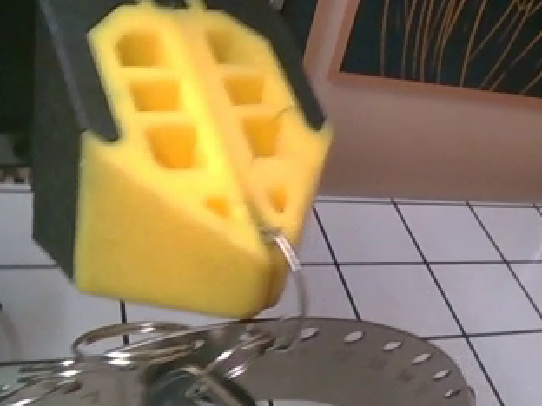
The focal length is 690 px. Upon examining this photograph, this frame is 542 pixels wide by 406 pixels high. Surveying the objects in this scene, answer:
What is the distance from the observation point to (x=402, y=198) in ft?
2.617

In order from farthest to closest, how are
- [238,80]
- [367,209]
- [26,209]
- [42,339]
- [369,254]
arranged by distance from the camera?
1. [367,209]
2. [369,254]
3. [26,209]
4. [42,339]
5. [238,80]

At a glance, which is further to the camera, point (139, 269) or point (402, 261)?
point (402, 261)

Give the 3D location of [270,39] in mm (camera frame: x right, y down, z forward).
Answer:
(0, -36, 156)

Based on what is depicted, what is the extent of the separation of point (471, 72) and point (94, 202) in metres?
0.724

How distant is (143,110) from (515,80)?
747mm

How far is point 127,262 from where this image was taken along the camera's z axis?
129 millimetres

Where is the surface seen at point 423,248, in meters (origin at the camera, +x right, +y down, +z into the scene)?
(0.161, 0.049, 0.713)

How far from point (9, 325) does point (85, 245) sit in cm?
44.5

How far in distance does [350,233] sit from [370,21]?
0.222 meters

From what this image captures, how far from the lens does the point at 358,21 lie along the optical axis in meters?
0.717

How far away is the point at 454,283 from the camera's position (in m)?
0.676

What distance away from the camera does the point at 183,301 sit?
12.9cm

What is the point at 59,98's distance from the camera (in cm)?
13.2

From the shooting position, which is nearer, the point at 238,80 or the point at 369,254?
the point at 238,80

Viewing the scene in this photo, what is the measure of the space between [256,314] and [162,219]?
0.024 m

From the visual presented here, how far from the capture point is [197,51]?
0.471 ft

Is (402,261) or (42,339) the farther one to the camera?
(402,261)

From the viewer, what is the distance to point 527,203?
2.722 ft

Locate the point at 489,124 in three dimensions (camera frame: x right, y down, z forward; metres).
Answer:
(0.271, -0.099, 0.832)

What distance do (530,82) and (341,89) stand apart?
9.55 inches

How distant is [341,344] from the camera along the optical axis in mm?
134

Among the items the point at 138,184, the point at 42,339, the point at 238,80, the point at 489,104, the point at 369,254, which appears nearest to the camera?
the point at 138,184
